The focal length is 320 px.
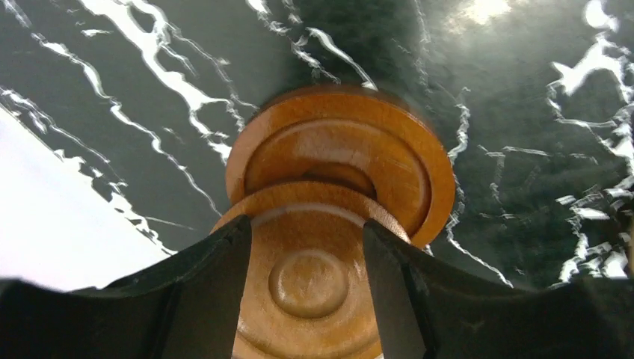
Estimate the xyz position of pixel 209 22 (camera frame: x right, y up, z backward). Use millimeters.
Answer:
(-40, 64, -128)

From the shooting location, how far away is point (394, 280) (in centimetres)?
9.4

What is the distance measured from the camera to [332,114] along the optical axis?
13.4 cm

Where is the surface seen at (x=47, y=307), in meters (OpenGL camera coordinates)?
(-0.032, -0.015, -0.039)

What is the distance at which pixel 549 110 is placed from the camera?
0.425ft

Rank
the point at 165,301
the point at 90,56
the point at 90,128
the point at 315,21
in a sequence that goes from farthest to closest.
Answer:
the point at 90,128 → the point at 90,56 → the point at 315,21 → the point at 165,301

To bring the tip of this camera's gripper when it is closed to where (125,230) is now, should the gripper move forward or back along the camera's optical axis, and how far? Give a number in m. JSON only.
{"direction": "forward", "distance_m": 0.067}

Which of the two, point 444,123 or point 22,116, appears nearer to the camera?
point 444,123

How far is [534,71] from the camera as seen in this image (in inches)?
4.79

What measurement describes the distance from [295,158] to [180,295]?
0.086m

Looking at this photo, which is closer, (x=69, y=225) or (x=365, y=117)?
(x=365, y=117)

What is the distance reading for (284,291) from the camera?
14.2cm

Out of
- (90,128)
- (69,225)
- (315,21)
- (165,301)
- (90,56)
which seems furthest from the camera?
(69,225)

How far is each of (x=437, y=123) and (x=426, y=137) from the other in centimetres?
1.0

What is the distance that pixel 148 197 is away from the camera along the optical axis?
19.1 cm

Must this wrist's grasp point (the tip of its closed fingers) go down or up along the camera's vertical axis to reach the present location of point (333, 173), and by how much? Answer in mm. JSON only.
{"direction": "up", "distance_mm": 22}

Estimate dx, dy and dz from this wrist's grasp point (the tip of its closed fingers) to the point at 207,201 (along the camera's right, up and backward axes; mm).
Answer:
(-58, 7, -38)

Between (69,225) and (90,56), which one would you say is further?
(69,225)

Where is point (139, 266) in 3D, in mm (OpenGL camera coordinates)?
(-128, -63, -240)

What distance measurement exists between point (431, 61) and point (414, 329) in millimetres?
98

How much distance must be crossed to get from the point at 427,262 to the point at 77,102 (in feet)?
0.573

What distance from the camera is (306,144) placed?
0.463 feet

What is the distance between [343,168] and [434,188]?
43mm

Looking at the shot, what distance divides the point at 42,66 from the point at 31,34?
1.4 centimetres

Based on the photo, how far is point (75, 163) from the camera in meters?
0.183

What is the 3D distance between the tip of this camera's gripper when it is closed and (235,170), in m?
0.043

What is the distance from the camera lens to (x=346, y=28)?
0.122 m
